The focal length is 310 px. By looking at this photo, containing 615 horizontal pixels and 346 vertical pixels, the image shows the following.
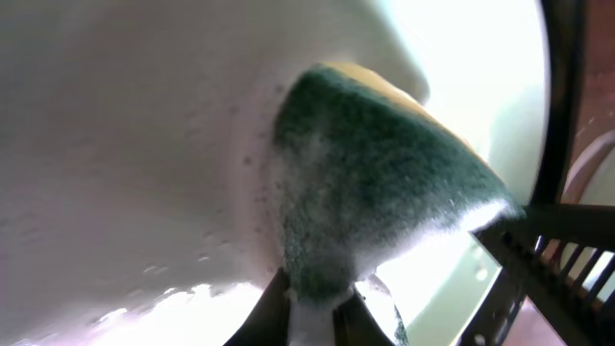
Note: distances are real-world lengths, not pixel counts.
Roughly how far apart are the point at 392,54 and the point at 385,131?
32 millimetres

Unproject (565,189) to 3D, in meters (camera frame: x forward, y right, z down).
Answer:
(0.199, 0.165, 0.011)

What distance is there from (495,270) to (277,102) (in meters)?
0.137

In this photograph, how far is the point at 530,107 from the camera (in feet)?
0.438

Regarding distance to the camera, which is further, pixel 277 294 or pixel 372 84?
pixel 372 84

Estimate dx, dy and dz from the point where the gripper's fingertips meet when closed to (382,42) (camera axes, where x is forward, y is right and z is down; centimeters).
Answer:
(0.2, 2.4, -7.5)

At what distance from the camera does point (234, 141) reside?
0.084 meters

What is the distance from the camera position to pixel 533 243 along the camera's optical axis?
0.124m

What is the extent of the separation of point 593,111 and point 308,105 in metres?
0.194

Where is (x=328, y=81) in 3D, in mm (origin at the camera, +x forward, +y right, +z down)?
(89, 5, -26)

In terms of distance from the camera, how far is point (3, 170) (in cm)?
6.2

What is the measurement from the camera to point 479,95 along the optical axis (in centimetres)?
12.2

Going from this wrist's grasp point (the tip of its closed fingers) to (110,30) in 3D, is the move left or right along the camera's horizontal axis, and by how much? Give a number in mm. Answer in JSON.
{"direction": "left", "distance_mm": 40}

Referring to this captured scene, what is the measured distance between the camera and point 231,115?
0.082 meters

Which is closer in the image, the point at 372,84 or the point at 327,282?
the point at 327,282

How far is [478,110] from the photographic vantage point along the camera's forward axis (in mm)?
124

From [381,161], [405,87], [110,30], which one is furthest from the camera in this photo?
[405,87]

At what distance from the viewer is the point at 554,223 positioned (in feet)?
0.371

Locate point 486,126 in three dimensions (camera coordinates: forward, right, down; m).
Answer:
(0.129, 0.073, -0.020)

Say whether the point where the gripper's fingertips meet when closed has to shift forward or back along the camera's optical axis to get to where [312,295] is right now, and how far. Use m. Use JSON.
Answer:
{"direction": "back", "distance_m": 0.021}

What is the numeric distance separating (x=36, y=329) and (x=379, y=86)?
113 mm

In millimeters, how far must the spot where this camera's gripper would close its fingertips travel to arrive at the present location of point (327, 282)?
21

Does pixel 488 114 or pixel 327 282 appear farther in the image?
pixel 488 114

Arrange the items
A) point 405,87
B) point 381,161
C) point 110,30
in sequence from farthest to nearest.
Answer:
point 405,87 → point 381,161 → point 110,30

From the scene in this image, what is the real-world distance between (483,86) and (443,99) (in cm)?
1.9

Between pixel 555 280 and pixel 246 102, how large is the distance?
0.419 feet

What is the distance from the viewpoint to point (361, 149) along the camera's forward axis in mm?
83
